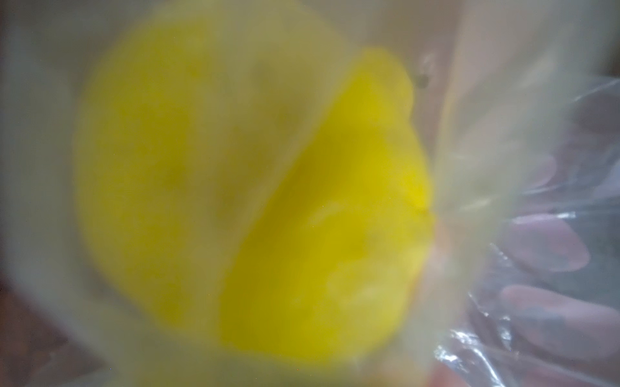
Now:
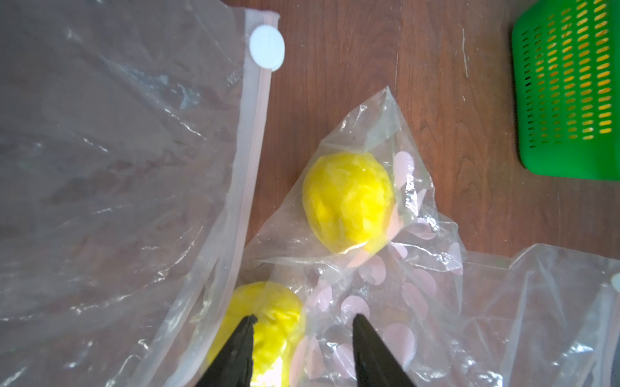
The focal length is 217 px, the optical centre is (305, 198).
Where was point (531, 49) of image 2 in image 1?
out of view
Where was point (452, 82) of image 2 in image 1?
out of view
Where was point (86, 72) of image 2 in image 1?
out of view
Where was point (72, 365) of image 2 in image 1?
out of view
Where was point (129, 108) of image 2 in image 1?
out of view
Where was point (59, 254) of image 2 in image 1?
out of view
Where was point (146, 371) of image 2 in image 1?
out of view
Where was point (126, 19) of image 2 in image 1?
out of view
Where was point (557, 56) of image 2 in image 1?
out of view
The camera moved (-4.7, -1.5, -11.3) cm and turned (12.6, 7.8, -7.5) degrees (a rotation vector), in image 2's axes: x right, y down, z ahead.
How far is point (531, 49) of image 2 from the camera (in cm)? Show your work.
Same point in image 1: out of view, so can't triangulate
Estimated depth ≈ 25.8 cm
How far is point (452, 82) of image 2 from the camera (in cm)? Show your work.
Same point in image 1: out of view, so can't triangulate
Estimated depth ≈ 24.6 cm
